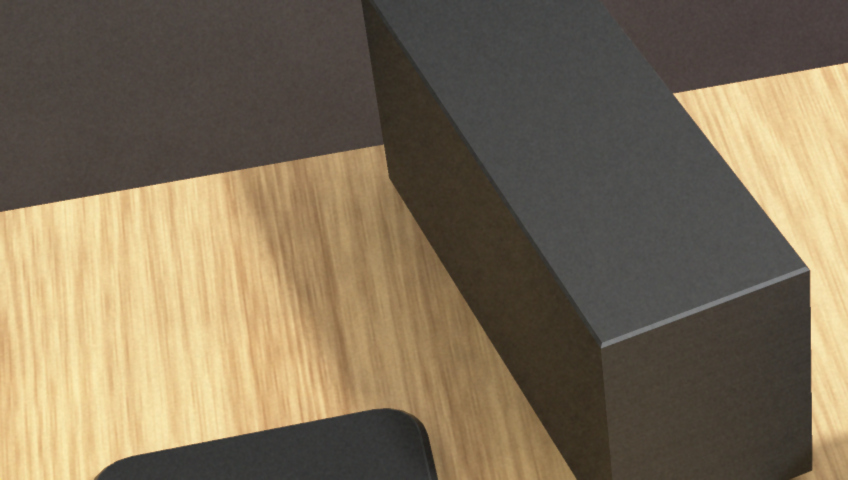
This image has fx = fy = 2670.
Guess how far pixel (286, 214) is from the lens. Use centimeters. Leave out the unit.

64.8

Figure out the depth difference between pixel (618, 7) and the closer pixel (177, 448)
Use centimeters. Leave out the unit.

27.3

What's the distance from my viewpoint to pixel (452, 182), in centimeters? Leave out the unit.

59.0

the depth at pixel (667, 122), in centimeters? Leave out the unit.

56.4

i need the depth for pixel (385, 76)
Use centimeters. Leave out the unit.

61.7

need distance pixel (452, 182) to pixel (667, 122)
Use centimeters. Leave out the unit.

5.3

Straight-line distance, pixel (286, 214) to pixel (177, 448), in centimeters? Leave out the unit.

8.5

